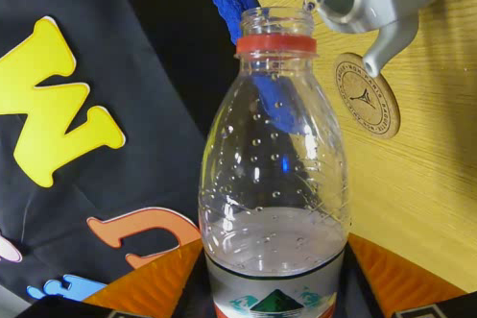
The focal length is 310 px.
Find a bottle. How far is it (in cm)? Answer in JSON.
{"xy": [273, 185], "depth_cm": 9.3}
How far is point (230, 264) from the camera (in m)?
0.092
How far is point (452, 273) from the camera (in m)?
0.278
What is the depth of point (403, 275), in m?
0.091
